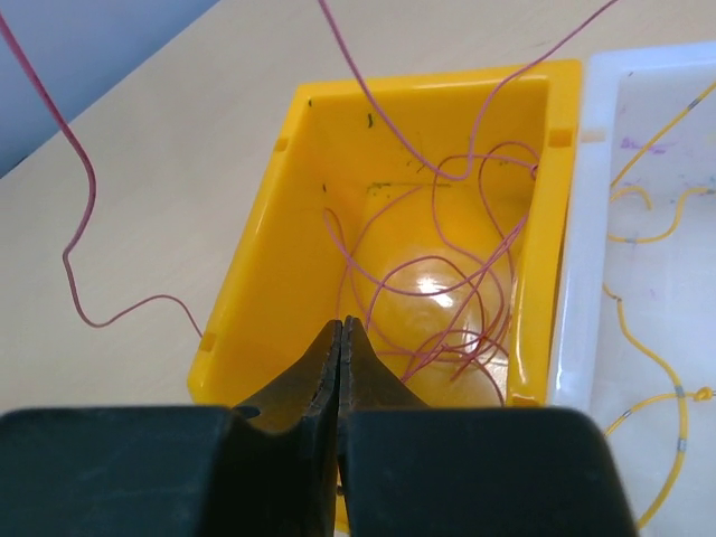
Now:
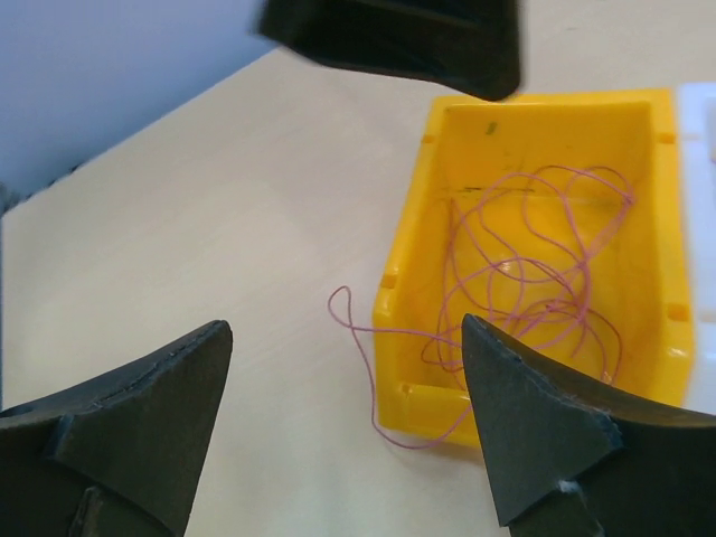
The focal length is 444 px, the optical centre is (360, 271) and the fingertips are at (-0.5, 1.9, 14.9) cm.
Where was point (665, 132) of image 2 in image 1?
[560, 128]
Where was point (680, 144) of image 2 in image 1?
[577, 147]
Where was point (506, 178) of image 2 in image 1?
[412, 171]
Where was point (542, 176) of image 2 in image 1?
[444, 170]
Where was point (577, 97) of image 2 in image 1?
[462, 75]
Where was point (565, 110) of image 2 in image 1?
[447, 93]
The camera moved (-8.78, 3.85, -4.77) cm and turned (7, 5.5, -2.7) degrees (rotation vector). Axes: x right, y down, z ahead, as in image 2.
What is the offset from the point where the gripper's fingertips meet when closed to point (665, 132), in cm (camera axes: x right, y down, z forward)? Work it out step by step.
Same point in image 1: (560, 128)
Lens distortion: small
Corrected for the turn = (560, 128) rotated by (-7, -5.5, 2.7) degrees = (511, 198)
Shift in x = 511 - 665 = -154 px
Pixels from centre = 511 - 360 = 151 px
Depth = (focal length × move right - pixels from centre × move ahead) / shift = (444 × (-8.78) - 151 × (-4.77)) / (-154) = (-3898.32 - (-720.27)) / (-154) = -3178.05 / (-154) = 20.6 cm
Right of the camera ≈ 14.4 cm
Down from the camera ≈ -6.6 cm
From the fingertips = (right, down, depth) - fingertips = (14.4, -6.6, 20.6) - (-0.5, 1.9, 14.9) = (14.9, -8.5, 5.7) cm
Is that point where the fingertips would close? no
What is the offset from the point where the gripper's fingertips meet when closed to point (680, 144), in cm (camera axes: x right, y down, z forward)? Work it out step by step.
Same point in image 1: (577, 147)
Lens distortion: small
Corrected for the turn = (577, 147) rotated by (-7, -5.5, 2.7) degrees = (526, 216)
Shift in x = 526 - 680 = -154 px
Pixels from centre = 526 - 360 = 166 px
Depth = (focal length × move right - pixels from centre × move ahead) / shift = (444 × (-8.78) - 166 × (-4.77)) / (-154) = (-3898.32 - (-791.82)) / (-154) = -3106.5 / (-154) = 20.2 cm
Right of the camera ≈ 14.8 cm
Down from the camera ≈ -5.9 cm
From the fingertips = (right, down, depth) - fingertips = (14.8, -5.9, 20.2) - (-0.5, 1.9, 14.9) = (15.3, -7.8, 5.3) cm
Is that point where the fingertips would close? no
